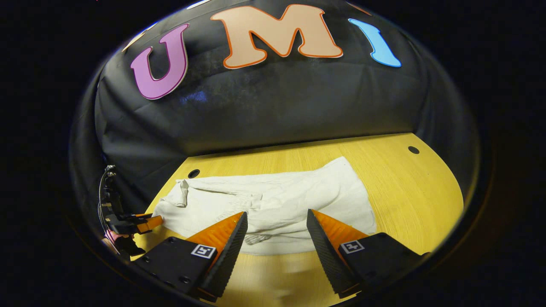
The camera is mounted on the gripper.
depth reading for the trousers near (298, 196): 0.26 m
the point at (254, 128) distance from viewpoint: 0.44 m
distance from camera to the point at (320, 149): 0.47 m
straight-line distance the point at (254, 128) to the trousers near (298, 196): 0.29 m
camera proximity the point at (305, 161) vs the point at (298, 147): the point at (305, 161)
